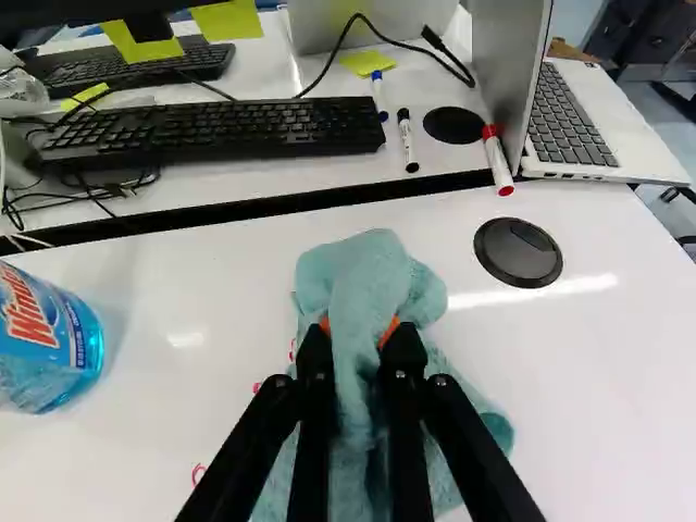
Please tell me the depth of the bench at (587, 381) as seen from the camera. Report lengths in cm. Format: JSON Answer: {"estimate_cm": 21.6}
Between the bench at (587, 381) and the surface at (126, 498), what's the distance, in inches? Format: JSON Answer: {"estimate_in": 14.5}
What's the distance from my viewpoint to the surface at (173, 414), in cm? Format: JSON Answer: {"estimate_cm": 20.5}
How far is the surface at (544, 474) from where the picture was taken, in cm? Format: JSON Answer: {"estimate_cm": 18.5}
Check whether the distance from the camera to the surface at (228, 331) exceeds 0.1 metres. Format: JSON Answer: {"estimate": true}
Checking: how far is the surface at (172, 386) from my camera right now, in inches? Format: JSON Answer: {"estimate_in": 8.5}
